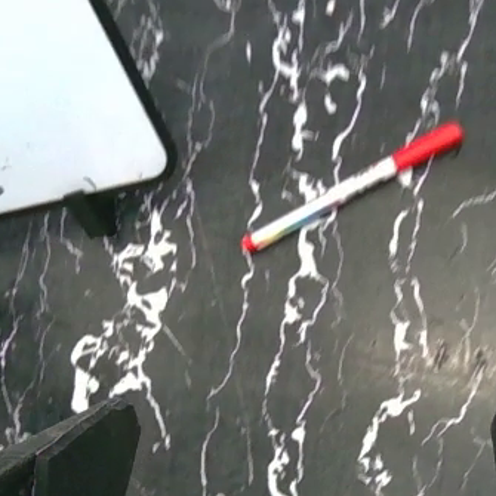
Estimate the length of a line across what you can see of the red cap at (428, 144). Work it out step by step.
True span ≈ 4.1 cm
Edges: (395, 162), (461, 128)
Span in pixels = √((461 - 395)² + (162 - 128)²) = 74 px
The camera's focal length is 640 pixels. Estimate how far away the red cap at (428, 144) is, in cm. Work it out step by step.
Distance from the camera = focal length × true span / span in pixels = 640 × 4.1 / 74 = 35.5 cm
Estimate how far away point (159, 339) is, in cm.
38.9
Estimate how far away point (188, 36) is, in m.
0.423
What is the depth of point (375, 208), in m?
0.375
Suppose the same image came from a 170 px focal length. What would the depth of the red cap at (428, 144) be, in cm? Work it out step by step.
Distance from the camera = focal length × true span / span in pixels = 170 × 4.1 / 74 = 9.4 cm
